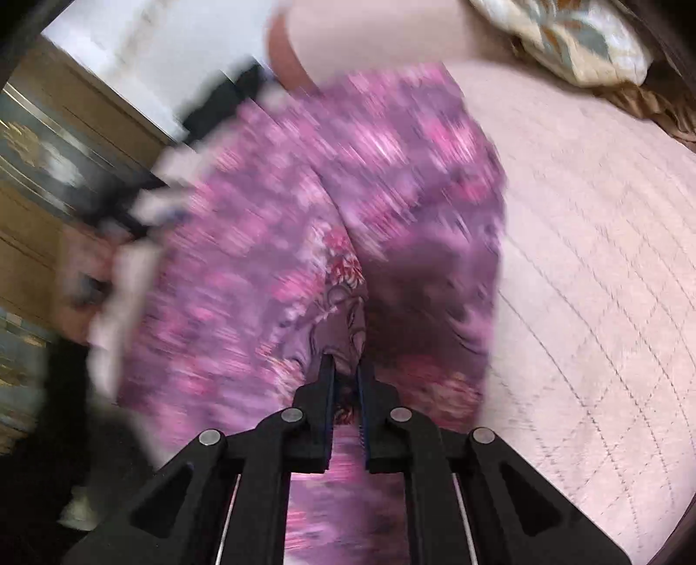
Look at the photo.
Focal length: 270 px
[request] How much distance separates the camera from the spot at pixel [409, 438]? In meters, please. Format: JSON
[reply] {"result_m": 0.065}
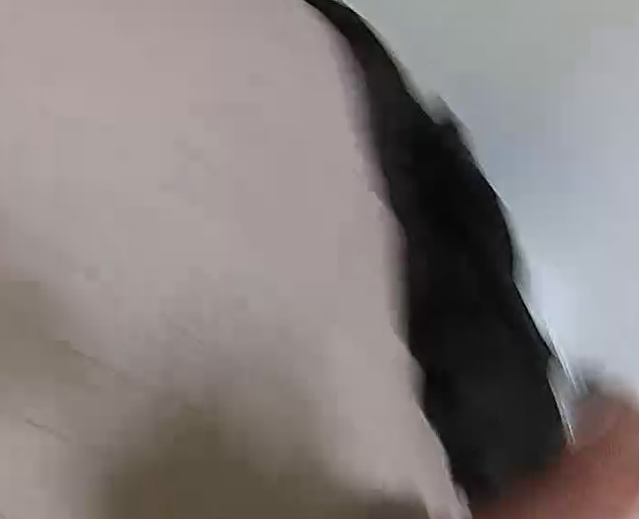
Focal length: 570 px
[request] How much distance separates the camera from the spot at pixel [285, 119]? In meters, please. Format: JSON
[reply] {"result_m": 0.364}
